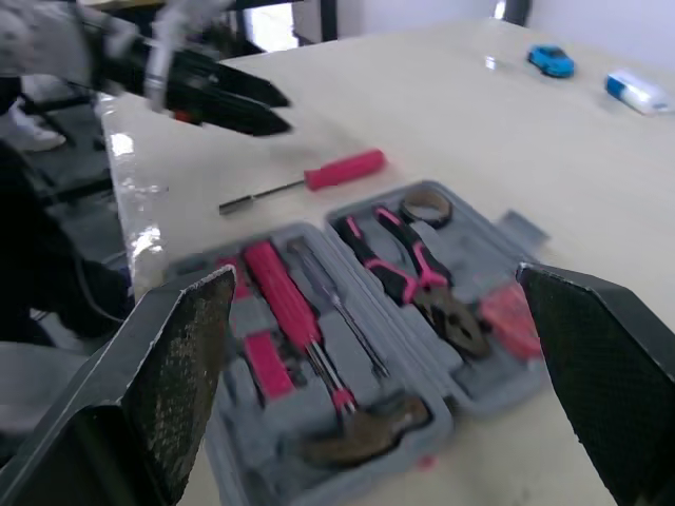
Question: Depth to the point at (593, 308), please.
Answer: 2.9 in

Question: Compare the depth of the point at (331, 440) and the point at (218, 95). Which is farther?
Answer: The point at (218, 95)

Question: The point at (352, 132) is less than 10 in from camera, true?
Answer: Nope

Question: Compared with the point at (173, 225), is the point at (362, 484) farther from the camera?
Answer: Nope

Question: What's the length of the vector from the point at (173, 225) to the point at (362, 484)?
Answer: 10.6 in

